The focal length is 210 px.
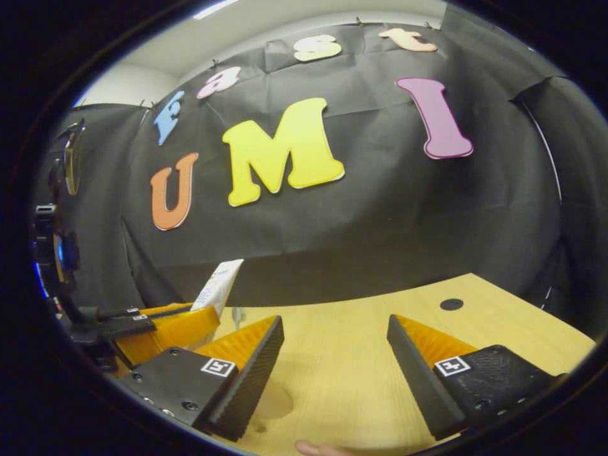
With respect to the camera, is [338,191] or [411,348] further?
[338,191]

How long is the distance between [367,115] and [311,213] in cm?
34.9

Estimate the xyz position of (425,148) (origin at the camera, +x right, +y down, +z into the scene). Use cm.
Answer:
(28.7, -22.6, 39.3)

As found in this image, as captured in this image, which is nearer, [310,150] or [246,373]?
[246,373]

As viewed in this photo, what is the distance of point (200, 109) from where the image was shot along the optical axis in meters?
0.665

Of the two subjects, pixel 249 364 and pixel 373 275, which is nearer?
pixel 249 364

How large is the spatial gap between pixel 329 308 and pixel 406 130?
55.7 centimetres

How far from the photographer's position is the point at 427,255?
435mm

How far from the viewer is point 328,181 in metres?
0.504

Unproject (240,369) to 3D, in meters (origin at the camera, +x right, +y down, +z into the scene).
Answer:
(-0.035, 0.076, 0.072)

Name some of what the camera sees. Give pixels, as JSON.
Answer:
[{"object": "person", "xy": [319, 449]}, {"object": "toothpaste tube", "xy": [216, 287]}]

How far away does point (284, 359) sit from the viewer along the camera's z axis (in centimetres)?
30.0

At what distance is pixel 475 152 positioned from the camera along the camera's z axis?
1.131 feet

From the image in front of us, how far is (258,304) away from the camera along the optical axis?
564mm

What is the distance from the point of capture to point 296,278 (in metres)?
0.529

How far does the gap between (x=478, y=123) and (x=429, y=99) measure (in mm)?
160

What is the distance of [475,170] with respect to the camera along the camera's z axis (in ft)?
1.161

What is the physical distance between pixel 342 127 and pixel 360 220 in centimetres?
29.7
